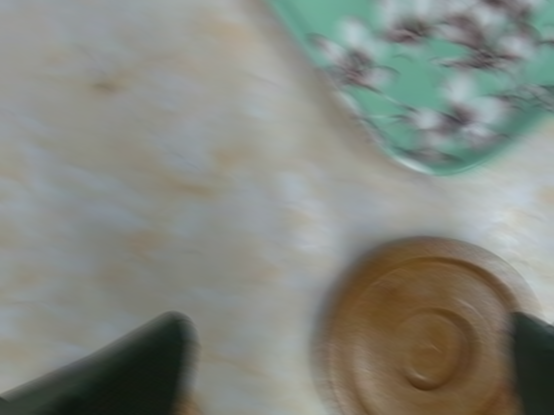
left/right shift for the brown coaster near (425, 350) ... right: 3.8 cm
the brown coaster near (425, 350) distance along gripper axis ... 5.7 cm
